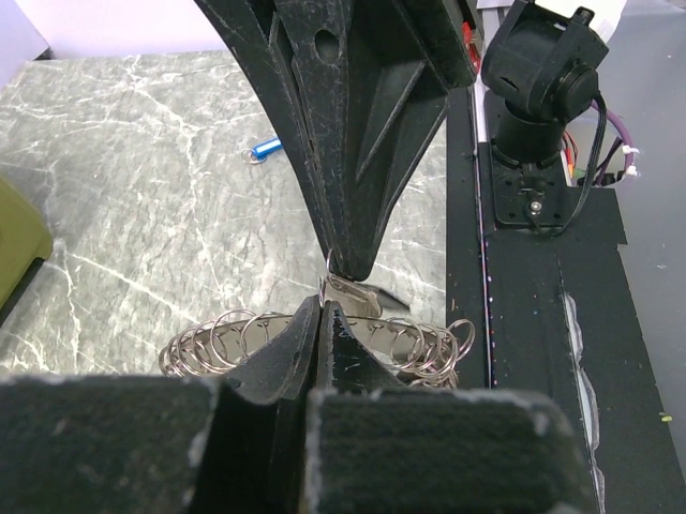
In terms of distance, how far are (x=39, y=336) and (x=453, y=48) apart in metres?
0.456

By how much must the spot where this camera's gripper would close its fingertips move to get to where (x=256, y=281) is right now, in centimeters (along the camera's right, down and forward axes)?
(-7.7, 0.3, 26.0)

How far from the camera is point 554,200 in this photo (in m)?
0.400

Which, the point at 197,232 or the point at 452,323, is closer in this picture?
the point at 452,323

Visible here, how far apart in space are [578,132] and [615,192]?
0.095 metres

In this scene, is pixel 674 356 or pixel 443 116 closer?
pixel 443 116

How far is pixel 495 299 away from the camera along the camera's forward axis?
365 mm

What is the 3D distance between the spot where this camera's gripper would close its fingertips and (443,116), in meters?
0.085

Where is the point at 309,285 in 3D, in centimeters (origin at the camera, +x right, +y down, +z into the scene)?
(-3.1, 2.4, 39.9)

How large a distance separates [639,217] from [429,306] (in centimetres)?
21.5

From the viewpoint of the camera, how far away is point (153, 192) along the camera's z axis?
496 millimetres

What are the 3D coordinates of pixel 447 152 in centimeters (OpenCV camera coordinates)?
(11.8, -12.0, 46.9)

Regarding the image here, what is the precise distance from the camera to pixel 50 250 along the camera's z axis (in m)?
0.466

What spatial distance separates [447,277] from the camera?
0.385 m

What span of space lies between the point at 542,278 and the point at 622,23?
0.415 m

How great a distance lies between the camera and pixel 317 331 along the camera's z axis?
0.375ft

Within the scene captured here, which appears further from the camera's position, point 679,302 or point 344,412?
point 679,302

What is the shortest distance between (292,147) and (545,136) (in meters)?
0.336

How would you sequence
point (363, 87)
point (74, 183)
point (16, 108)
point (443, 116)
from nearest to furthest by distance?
point (363, 87), point (443, 116), point (74, 183), point (16, 108)

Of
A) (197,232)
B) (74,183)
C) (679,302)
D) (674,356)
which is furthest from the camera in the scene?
(74,183)

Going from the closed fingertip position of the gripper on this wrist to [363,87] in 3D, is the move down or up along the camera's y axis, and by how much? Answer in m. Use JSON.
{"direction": "up", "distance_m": 0.073}

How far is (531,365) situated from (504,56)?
252 millimetres

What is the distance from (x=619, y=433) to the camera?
0.967 feet

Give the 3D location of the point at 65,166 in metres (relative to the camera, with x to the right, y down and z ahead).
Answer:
(-0.362, -0.122, 0.545)

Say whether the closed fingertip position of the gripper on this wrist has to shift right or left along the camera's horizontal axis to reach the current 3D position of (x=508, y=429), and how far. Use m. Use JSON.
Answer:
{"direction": "right", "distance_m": 0.019}

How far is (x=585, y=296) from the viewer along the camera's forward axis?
35.2 centimetres

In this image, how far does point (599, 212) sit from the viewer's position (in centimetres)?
39.3
